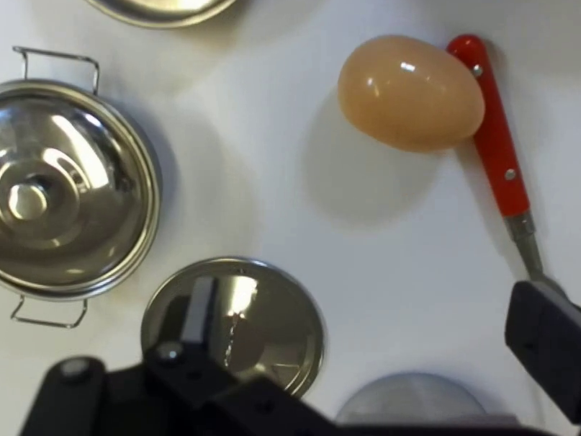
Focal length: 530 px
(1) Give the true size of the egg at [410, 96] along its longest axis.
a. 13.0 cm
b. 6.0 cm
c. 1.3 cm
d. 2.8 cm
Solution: b
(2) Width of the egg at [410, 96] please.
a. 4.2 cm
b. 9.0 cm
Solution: a
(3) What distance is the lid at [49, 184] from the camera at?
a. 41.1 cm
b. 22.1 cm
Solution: b
